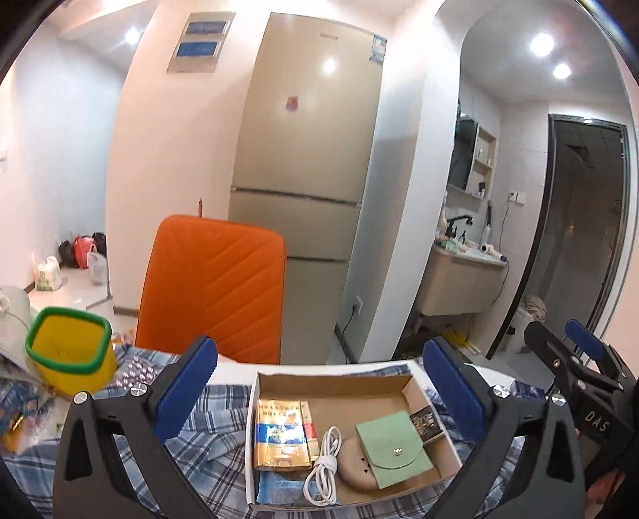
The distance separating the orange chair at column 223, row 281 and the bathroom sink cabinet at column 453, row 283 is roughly 129.7 centimetres.
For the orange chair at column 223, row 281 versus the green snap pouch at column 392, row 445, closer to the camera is the green snap pouch.
